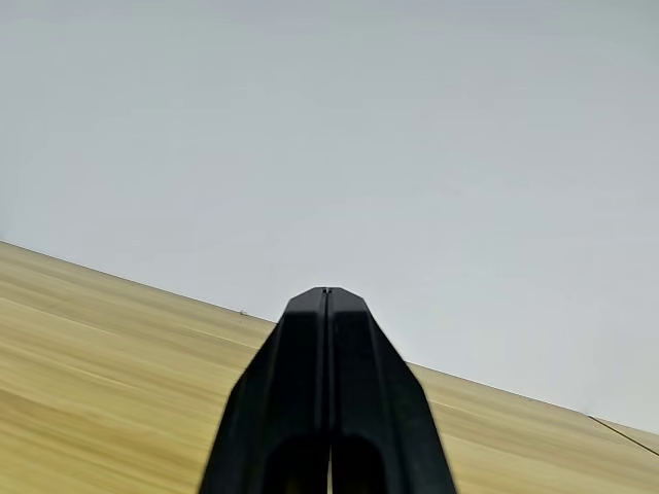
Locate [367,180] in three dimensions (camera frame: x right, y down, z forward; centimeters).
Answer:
(7.8, -17.7, 64.6)

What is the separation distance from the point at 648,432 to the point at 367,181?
746 millimetres

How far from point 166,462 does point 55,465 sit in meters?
0.068

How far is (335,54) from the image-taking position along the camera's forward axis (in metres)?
0.622

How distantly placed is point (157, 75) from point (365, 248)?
0.571 meters

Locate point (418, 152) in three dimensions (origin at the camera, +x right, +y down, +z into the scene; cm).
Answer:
(18.0, -22.9, 63.0)

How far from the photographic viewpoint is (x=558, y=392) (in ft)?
2.026

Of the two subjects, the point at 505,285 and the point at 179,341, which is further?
the point at 505,285

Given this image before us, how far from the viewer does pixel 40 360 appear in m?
0.316

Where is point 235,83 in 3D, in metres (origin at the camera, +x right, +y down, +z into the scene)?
(-0.195, -0.378, 0.648)

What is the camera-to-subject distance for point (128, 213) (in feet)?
2.326

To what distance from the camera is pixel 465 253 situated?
25.04 inches

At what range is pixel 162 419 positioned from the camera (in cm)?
27.9

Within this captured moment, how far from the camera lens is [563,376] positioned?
61.6 cm

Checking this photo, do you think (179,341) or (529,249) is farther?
(529,249)

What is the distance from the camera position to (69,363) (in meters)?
0.327

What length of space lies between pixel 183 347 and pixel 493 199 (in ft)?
2.016

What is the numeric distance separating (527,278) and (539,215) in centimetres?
12.5

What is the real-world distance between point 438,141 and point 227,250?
497mm

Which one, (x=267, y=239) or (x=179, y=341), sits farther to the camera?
(x=267, y=239)

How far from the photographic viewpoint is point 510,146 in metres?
0.611
